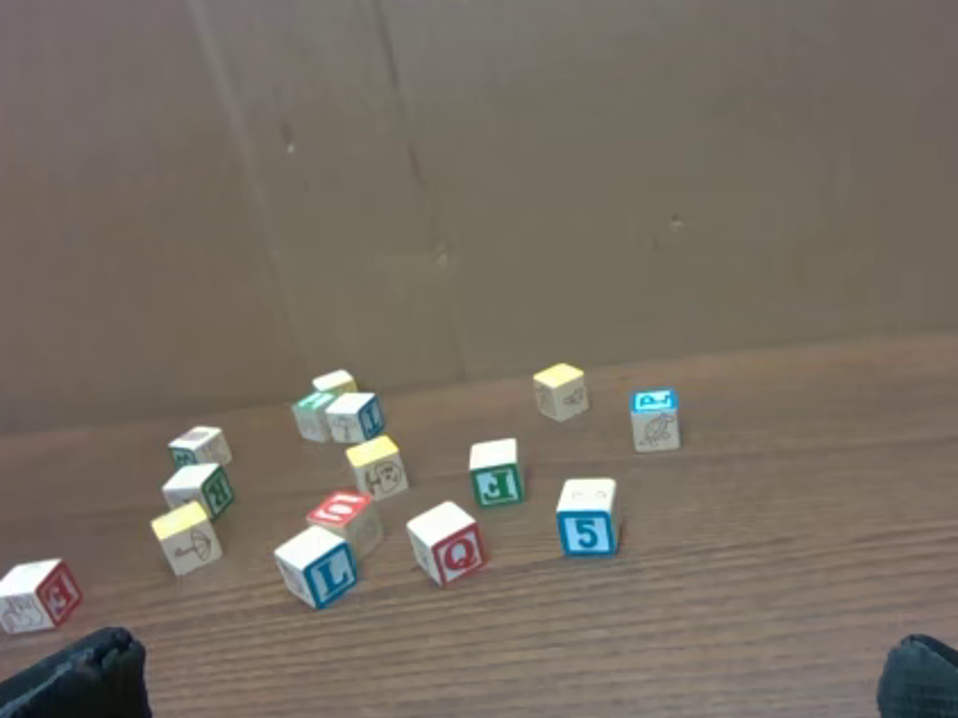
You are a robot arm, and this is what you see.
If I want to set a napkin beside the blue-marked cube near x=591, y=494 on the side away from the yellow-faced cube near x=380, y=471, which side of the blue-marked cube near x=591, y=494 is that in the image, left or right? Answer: Right
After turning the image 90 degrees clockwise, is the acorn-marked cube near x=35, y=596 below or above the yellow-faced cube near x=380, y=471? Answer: Above
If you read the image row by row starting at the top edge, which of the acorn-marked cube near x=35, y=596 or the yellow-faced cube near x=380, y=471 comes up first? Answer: The yellow-faced cube
